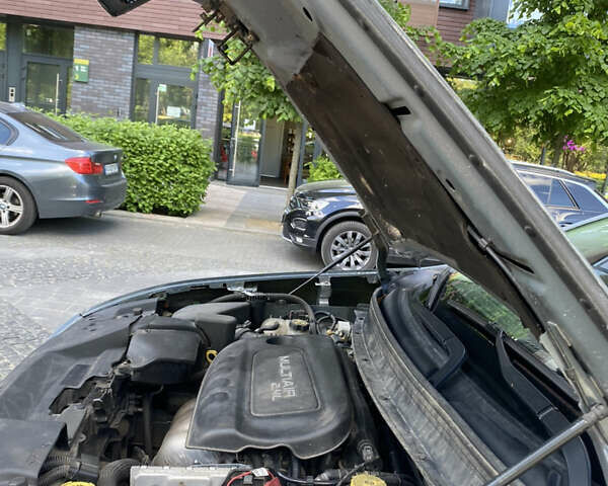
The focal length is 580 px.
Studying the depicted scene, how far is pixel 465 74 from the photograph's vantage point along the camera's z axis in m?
10.1

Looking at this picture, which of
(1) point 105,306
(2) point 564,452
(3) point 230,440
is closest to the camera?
(2) point 564,452

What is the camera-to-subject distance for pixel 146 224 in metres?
10.1

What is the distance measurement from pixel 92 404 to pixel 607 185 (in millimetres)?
16734

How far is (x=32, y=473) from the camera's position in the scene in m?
1.62

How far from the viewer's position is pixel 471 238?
1503mm

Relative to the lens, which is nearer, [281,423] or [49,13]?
[281,423]

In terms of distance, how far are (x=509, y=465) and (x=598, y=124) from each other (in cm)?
854

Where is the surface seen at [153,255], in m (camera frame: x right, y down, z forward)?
(-2.09, 0.18, 8.05)

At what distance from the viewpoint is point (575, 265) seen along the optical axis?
4.04 feet

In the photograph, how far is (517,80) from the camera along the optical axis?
984 centimetres

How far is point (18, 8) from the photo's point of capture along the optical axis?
15047mm

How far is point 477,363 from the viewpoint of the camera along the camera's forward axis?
82.7 inches

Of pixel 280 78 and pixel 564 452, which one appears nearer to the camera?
pixel 564 452

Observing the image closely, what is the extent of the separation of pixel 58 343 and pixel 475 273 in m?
1.91

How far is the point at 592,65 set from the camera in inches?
338

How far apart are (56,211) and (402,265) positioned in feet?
16.3

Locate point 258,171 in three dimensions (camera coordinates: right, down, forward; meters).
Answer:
(-1.29, -2.04, 16.59)

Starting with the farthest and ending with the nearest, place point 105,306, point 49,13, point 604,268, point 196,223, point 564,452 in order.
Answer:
point 49,13
point 196,223
point 105,306
point 604,268
point 564,452

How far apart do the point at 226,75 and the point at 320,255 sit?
3.44 m

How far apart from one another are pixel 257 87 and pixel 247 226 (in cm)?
273

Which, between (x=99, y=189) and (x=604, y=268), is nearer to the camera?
(x=604, y=268)

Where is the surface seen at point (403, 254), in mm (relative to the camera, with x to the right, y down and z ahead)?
(434, 51, 2521)
